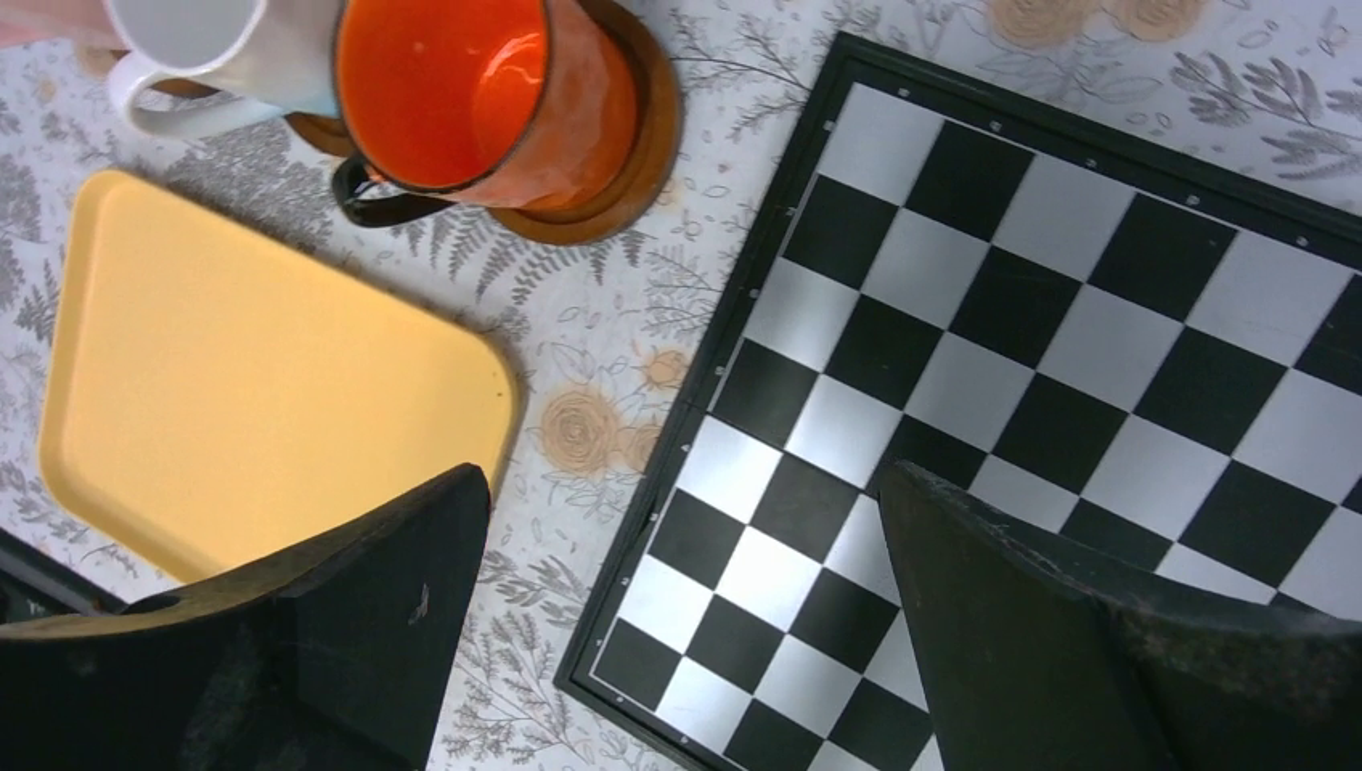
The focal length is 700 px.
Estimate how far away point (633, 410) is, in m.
0.33
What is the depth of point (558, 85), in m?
0.23
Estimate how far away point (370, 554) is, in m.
0.10
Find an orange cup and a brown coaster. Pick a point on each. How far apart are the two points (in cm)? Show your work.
Orange cup: at (484, 84), depth ≈ 31.0 cm
Brown coaster: at (593, 220), depth ≈ 31.2 cm
Gap across the image ≈ 7.9 cm
Depth gap = 31.2 − 31.0 = 0.2 cm
Straight-line distance = √(gap across the image² + depth gap²) = √(7.9² + 0.2²) = 7.9 cm
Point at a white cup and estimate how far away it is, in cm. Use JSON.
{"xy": [248, 47], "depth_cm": 25.2}
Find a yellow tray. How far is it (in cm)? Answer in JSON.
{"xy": [267, 397], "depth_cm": 39.5}
